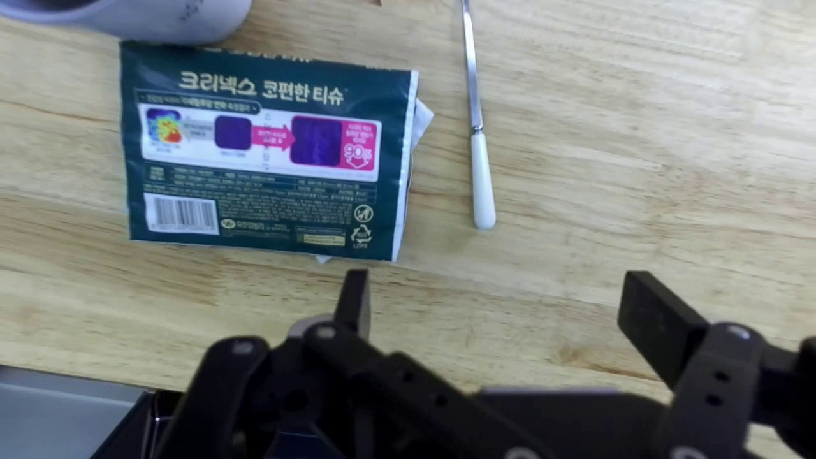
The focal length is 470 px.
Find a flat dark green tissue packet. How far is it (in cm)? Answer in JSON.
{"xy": [268, 213], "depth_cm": 27.1}
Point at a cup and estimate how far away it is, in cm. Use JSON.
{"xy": [173, 20], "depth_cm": 20.1}
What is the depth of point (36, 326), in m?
0.31
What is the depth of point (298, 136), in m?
0.26
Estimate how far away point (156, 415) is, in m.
0.67
